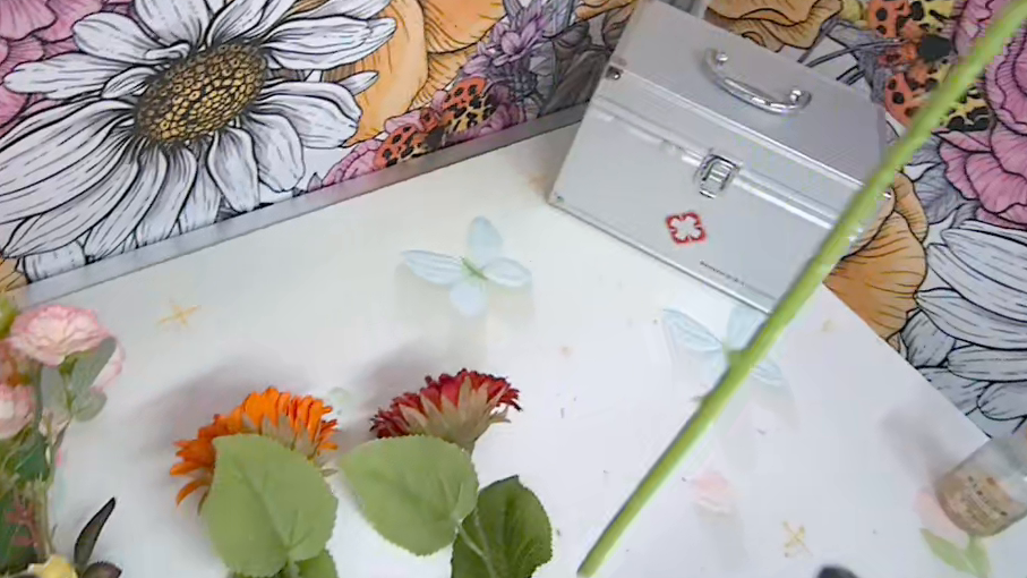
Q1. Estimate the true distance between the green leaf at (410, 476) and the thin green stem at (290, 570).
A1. Roughly 9.6 centimeters

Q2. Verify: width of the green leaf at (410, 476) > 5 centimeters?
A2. Yes

